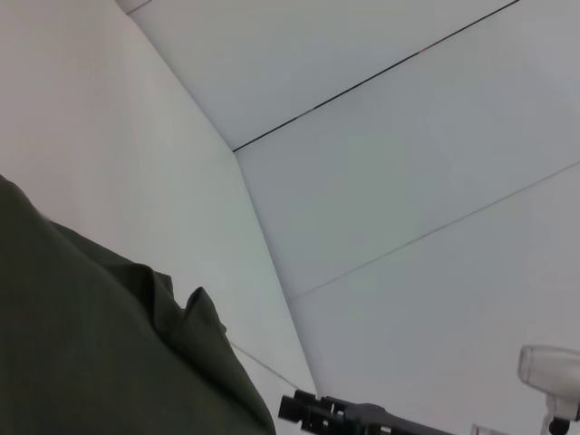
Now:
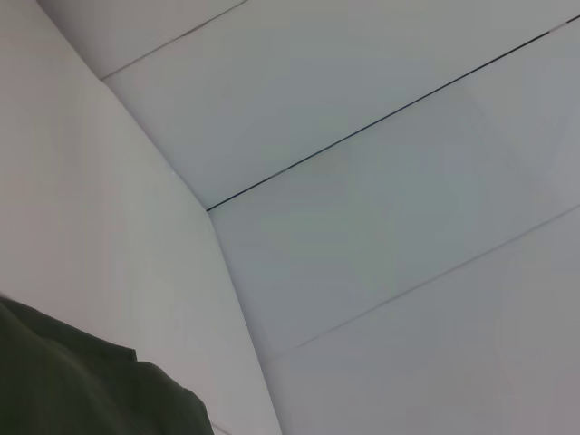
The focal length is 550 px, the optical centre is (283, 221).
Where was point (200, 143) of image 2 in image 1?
[227, 81]
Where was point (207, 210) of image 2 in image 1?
[233, 151]
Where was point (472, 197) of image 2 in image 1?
[505, 135]
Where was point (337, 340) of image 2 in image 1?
[363, 278]
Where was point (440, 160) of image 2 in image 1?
[473, 98]
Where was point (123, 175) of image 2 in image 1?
[152, 110]
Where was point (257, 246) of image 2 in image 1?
[284, 187]
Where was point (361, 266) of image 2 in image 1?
[388, 207]
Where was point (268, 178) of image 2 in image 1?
[295, 118]
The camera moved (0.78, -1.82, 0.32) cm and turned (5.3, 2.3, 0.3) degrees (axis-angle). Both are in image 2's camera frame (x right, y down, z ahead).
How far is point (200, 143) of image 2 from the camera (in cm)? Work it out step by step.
Match in image 1: (227, 81)
Lens distortion: small
Without the rotation = (227, 81) rotated by (-5.3, -2.3, -0.3) degrees = (205, 134)
Disparity in y = 134 − 143 = -9 px, too small to triangulate
Depth ≈ 109.4 cm
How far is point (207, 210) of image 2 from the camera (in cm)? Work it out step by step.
Match in image 1: (233, 151)
Lens distortion: small
Without the rotation = (233, 151) rotated by (-5.3, -2.3, -0.3) degrees = (211, 202)
Disparity in y = 202 − 210 = -8 px, too small to triangulate
Depth ≈ 123.3 cm
